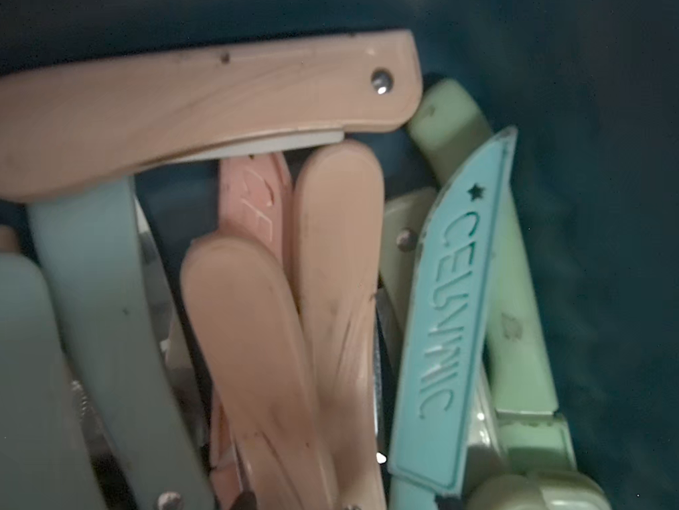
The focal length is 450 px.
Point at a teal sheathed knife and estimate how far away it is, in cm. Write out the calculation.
Position in the image: (455, 248)
Edge pixels: (397, 394), (469, 404)
Size in the image = sqrt((469 - 397)^2 + (404 - 394)^2) = 73 px
Real size ≈ 1.7 cm
Depth = focal length * real size / size in the image = 450 * 1.7 / 73 = 10.5 cm
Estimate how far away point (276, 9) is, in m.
0.10
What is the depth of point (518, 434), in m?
0.12
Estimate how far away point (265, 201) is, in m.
0.11
